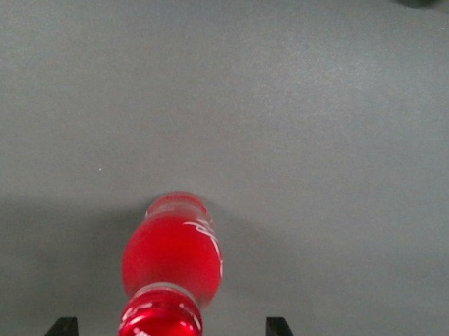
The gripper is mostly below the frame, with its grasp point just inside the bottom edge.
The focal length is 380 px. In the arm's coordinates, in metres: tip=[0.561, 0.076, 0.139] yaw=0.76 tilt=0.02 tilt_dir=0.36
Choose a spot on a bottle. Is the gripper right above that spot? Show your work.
Bottle: pixel (172, 262)
Going straight down, the gripper lands at: (167, 328)
Offset right in the picture ≈ 0.002 m
Offset up in the picture ≈ 0.026 m
Picture right, in the arm's axes = (cos(yaw), sin(yaw)) = (cos(0.76), sin(0.76)) = (0.725, 0.689)
Picture up, in the arm's axes = (-sin(yaw), cos(yaw)) = (-0.689, 0.725)
Move = offset right · picture right + offset up · picture up = 0.002 · (0.725, 0.689) + 0.026 · (-0.689, 0.725) = (-0.016, 0.020) m
Target = tip + move = (0.561, 0.076) + (-0.016, 0.020) = (0.545, 0.096) m
Length of the move = √((-0.016)² + 0.020²) = 0.026 m
Lined up (within 0.02 m)? 0.026 ≥ 0.02, so no
